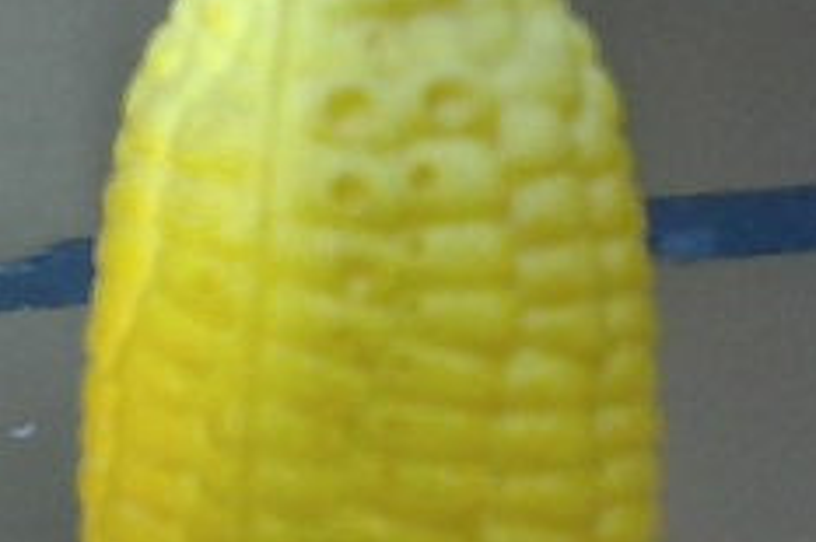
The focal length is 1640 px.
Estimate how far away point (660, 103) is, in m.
0.224
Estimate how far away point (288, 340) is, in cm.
11.6
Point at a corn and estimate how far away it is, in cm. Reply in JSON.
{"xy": [372, 445], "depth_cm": 11.7}
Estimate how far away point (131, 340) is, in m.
0.123
